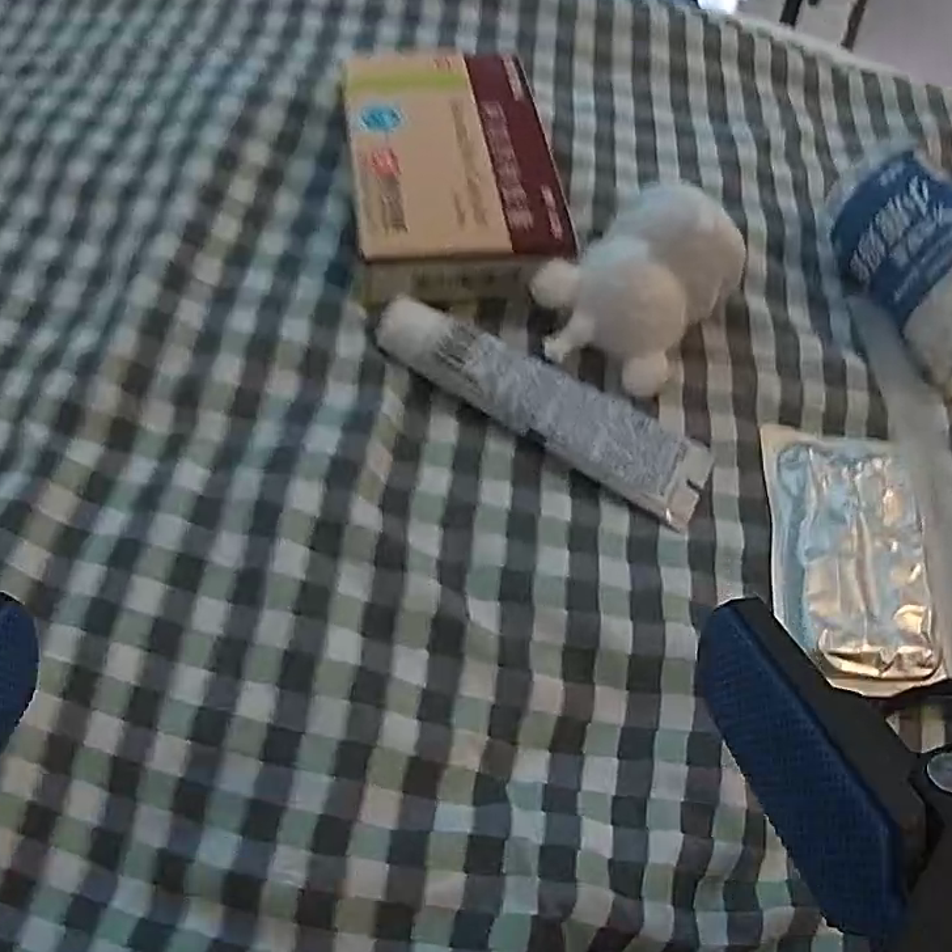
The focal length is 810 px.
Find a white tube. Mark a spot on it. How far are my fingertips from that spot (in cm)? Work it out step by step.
Where the fingertips would meet: pixel (364, 583), depth ≈ 13.1 cm
White tube: pixel (541, 411), depth ≈ 24.4 cm
Forward = object depth - fingertip depth = 24.4 - 13.1 = 11.3 cm
Right of the fingertips ≈ 5.4 cm
Down from the fingertips ≈ -2.3 cm
Total distance = sqrt(forward^2 + right^2 + down^2) = sqrt(11.3^2 + 5.4^2 + (-2.3)^2) = 12.7 cm
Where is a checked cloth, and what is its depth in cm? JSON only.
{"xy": [201, 470], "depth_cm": 23.7}
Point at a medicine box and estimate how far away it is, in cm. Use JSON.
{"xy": [449, 169], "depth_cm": 27.5}
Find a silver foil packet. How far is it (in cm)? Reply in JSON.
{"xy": [855, 562], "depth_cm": 21.5}
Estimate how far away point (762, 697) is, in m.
0.087
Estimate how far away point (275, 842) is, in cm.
17.2
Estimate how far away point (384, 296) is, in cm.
27.3
